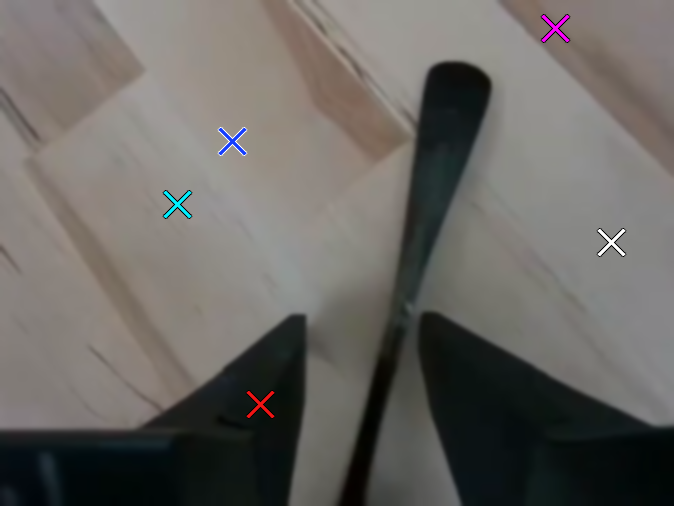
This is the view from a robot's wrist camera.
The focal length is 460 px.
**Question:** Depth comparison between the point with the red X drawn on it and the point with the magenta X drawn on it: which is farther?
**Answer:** The point with the magenta X drawn on it

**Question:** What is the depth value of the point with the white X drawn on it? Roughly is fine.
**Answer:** 0.10 m

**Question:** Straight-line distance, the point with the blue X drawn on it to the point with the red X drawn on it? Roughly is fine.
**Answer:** 0.07 m

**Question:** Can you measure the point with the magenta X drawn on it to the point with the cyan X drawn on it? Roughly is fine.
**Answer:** 0.10 m

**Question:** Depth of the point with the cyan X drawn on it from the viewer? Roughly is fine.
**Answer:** 0.11 m

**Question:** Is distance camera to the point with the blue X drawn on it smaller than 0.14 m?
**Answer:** Yes

